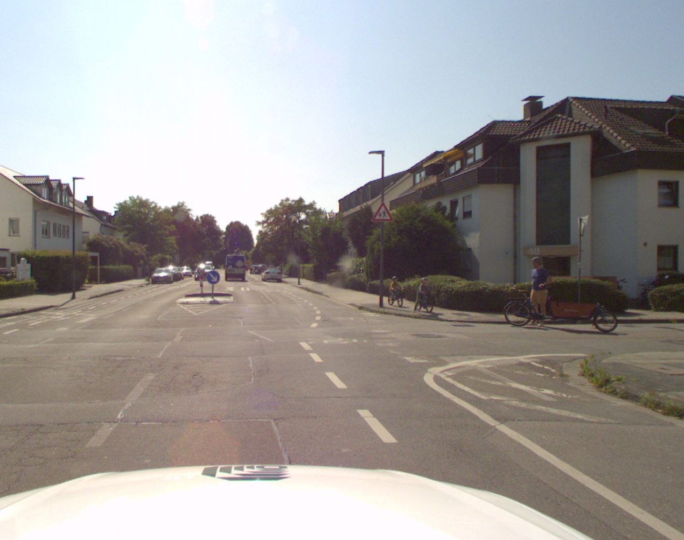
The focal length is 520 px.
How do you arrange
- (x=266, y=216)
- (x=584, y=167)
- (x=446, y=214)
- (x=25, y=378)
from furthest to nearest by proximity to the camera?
(x=266, y=216), (x=446, y=214), (x=584, y=167), (x=25, y=378)

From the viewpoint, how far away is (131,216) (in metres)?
64.1

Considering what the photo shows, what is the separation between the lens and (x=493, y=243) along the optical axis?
94.9 ft

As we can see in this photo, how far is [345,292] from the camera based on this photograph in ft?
93.7

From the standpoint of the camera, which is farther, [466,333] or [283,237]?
[283,237]

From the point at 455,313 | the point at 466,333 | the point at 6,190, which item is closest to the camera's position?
the point at 466,333

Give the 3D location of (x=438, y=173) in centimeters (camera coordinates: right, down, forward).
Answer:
(533, -566, 3285)

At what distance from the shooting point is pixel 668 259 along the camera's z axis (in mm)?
26499

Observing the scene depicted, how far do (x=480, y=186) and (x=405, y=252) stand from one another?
17.3 feet

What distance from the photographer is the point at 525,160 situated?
28313mm

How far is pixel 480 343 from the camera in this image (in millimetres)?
10915

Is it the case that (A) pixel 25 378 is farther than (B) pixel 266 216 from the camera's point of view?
No

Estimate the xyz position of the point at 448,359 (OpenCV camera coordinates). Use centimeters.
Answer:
(161, 143, 897)

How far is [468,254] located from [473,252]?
68cm

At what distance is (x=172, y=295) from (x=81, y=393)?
802 inches

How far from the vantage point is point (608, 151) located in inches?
1066

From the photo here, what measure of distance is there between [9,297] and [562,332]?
21836 millimetres

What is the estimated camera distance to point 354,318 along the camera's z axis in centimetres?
1520

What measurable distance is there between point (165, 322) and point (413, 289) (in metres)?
11.6

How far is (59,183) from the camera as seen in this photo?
44836mm

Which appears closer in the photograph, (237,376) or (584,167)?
(237,376)

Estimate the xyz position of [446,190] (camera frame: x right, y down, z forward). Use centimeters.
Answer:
(564, -452, 3211)

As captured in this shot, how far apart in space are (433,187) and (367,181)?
19.5m
